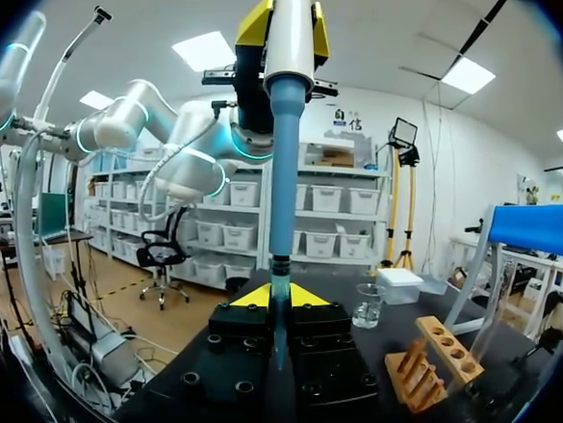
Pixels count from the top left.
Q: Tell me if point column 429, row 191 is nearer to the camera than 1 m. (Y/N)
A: N
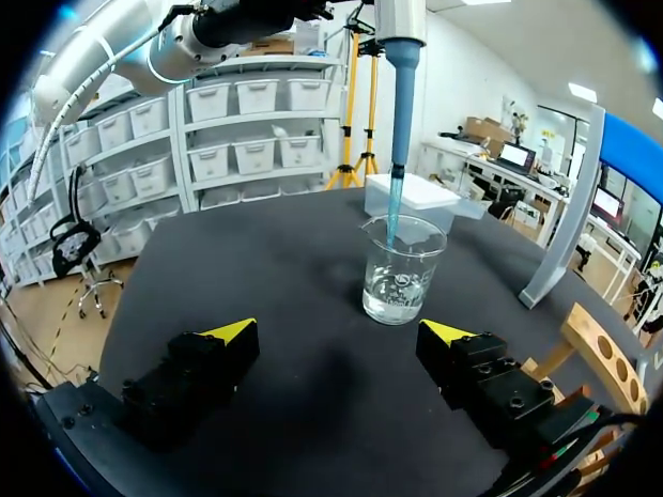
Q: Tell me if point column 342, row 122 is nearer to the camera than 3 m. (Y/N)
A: Y
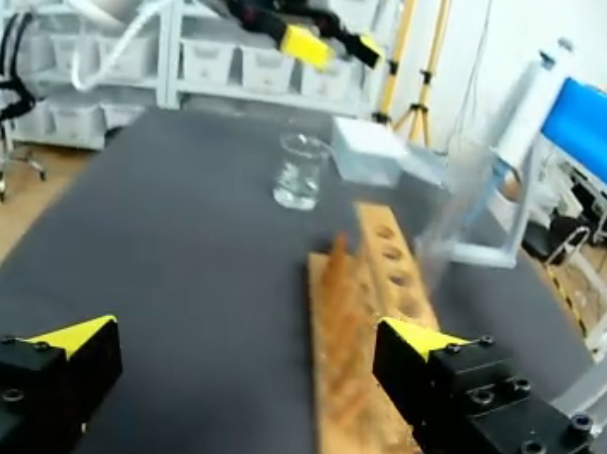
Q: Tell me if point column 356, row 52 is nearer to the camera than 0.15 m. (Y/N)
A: N
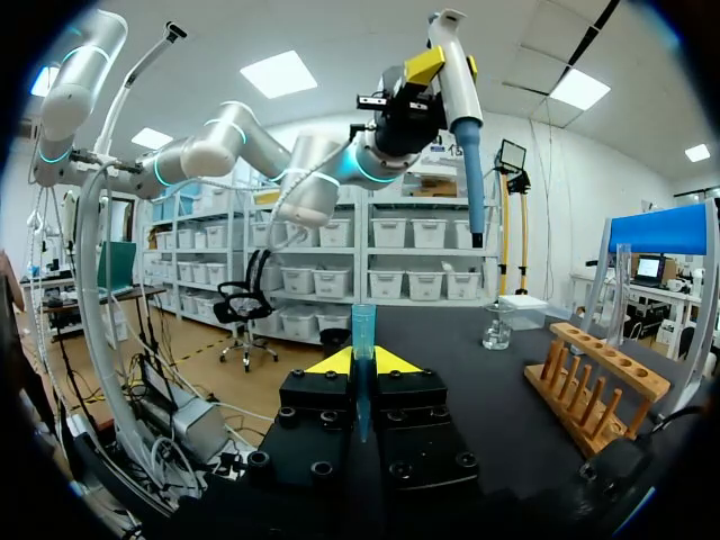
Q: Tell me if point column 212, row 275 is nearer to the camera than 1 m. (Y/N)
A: N
